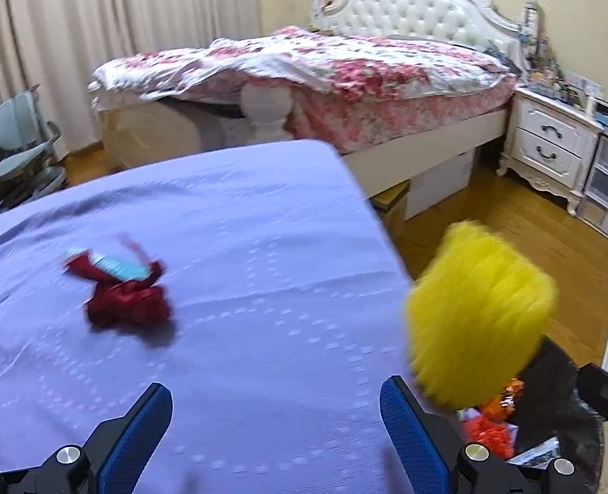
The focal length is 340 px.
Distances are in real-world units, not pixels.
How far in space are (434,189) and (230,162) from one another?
46.50 inches

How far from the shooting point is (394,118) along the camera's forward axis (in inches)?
34.24

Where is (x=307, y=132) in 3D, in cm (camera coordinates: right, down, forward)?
(0.9, -22.7, 63.6)

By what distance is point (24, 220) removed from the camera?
29.3 centimetres

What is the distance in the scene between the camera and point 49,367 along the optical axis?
14.8cm

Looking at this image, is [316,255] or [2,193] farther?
[2,193]

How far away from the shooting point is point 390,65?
0.80 meters

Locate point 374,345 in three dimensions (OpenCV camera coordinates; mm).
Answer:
(35, 47, 156)

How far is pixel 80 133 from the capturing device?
219.4 cm

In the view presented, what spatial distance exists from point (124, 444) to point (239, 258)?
154mm

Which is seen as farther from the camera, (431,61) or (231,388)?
(431,61)

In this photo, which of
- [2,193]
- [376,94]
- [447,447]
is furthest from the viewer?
[2,193]

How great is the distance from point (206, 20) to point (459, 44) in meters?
2.07

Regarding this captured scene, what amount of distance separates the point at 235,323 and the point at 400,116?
2.903 feet

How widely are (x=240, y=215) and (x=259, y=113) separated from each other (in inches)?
15.32

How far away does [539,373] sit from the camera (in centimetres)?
29.2

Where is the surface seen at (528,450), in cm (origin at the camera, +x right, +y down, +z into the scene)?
(24.9, 20.0, 24.9)

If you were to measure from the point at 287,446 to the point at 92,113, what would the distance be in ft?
9.58

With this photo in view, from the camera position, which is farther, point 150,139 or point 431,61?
point 150,139

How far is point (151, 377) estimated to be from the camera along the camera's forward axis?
145 mm

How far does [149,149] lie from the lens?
4.126ft

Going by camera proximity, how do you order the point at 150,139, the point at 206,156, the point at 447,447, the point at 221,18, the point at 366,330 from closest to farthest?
the point at 447,447 → the point at 366,330 → the point at 206,156 → the point at 150,139 → the point at 221,18

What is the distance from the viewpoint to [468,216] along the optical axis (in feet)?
4.47
